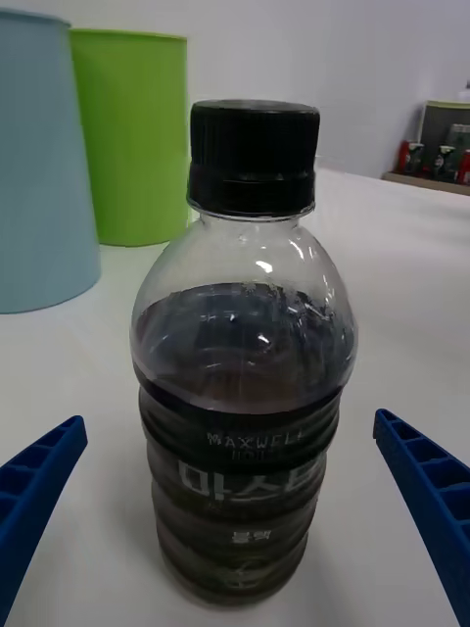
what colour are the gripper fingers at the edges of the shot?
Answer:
dark blue
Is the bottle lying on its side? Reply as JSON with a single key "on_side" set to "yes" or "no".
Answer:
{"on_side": "no"}
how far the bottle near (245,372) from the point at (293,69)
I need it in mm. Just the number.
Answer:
897
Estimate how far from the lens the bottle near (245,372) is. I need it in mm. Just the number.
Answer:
94
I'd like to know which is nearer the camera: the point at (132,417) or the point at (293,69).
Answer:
point at (132,417)
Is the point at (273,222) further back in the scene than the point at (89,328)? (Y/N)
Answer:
N
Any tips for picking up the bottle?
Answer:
Grip it around the ribbed body with moderate force so the thin plastic doesn't cave in, and keep it upright.
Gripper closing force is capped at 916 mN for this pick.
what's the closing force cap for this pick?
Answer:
The closing force is capped at 916 mN.
